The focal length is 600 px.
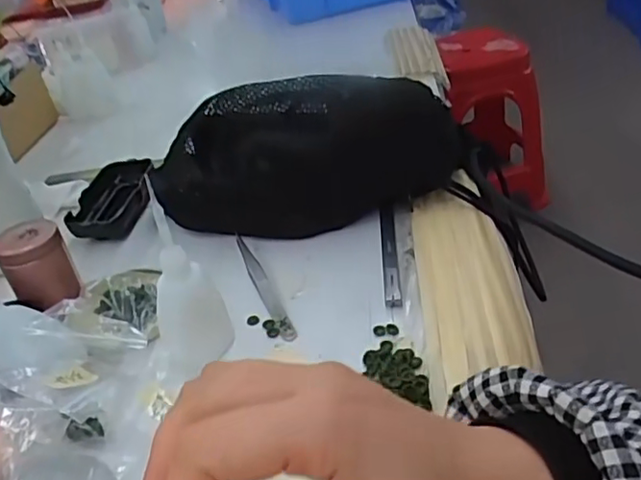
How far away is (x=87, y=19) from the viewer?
93.4 centimetres

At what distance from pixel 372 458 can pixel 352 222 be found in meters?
0.32

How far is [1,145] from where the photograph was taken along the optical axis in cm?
47.5

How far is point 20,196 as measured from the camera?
50.4 centimetres

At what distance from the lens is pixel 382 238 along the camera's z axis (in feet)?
1.50

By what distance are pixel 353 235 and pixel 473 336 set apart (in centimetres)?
14.4

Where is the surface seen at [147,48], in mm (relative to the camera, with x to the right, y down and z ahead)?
(-279, -310, 980)

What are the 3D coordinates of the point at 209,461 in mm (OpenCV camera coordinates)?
(-33, 65, 177)

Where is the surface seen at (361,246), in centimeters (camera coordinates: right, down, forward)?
(3.2, 0.5, 45.8)

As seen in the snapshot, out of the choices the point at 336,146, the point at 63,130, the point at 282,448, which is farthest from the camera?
the point at 63,130

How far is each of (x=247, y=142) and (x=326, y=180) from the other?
2.73 inches

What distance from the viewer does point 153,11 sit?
1060 millimetres

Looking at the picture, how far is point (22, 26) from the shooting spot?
96.2 centimetres

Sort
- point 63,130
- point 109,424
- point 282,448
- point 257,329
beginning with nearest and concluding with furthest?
point 282,448, point 109,424, point 257,329, point 63,130

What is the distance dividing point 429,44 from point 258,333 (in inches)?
22.56

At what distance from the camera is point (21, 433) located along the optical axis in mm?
299

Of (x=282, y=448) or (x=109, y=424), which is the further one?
(x=109, y=424)

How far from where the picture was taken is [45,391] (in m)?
0.32

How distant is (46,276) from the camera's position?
0.42m

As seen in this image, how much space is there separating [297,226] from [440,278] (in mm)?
134

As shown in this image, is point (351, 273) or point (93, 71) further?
point (93, 71)

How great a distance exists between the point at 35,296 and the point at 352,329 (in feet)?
0.74
